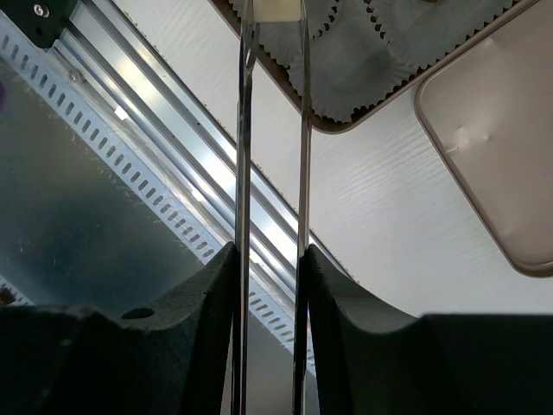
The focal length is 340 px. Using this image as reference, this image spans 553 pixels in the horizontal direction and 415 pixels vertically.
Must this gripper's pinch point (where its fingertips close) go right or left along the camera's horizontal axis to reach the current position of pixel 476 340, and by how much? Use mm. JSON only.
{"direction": "right", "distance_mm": 22}

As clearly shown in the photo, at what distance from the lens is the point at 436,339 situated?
3.3 cm

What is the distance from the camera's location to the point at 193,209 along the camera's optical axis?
1.128 ft

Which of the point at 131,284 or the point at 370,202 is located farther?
the point at 131,284

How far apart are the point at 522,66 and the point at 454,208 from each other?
0.106m

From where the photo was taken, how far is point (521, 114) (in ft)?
0.726

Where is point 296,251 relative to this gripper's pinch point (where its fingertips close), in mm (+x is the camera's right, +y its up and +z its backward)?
(21, -25, -183)

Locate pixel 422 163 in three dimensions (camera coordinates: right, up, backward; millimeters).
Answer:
(110, 33, -256)

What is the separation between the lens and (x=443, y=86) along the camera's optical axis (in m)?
0.227

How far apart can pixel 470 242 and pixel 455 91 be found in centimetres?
12.4

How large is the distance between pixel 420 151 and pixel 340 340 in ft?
0.729

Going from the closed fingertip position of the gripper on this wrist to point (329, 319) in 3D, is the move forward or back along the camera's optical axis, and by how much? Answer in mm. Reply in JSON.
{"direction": "back", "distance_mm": 72}

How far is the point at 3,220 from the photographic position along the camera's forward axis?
1.466 ft

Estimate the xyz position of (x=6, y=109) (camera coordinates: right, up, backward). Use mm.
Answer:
(-286, 103, -353)

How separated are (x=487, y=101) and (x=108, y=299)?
0.486 meters

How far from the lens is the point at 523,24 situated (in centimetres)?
19.9

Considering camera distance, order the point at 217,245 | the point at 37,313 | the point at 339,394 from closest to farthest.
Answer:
the point at 37,313 < the point at 339,394 < the point at 217,245

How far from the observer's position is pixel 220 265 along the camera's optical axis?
113mm

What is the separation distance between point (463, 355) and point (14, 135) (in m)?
0.464

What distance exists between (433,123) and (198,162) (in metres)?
0.201

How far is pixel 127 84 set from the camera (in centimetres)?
29.7

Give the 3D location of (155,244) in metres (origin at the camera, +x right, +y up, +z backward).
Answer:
(-0.139, -0.042, -0.385)

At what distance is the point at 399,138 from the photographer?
0.826ft

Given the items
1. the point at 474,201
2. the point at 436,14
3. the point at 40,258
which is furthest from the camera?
the point at 40,258

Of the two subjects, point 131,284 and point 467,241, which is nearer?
point 467,241

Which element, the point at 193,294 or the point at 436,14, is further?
the point at 436,14

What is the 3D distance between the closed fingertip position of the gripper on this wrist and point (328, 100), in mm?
128
